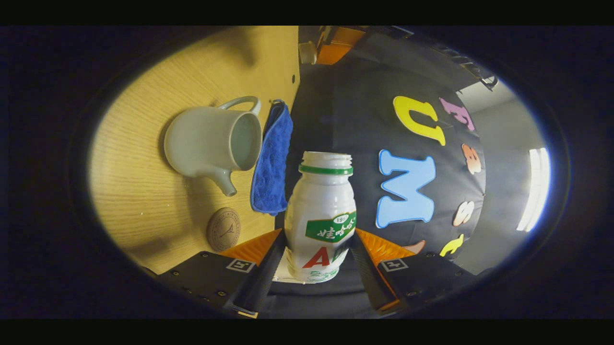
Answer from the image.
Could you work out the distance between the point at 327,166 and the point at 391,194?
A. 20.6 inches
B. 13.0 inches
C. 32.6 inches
A. 20.6 inches
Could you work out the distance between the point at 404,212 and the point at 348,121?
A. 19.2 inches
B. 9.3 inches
A. 19.2 inches
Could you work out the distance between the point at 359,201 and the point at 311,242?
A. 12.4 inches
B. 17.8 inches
B. 17.8 inches
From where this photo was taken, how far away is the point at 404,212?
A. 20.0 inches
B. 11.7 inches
A. 20.0 inches
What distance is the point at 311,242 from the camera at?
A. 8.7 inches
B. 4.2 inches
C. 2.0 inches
B. 4.2 inches
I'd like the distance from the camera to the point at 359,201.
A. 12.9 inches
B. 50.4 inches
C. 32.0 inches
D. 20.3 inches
D. 20.3 inches
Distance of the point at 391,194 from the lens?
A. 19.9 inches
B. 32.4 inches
A. 19.9 inches
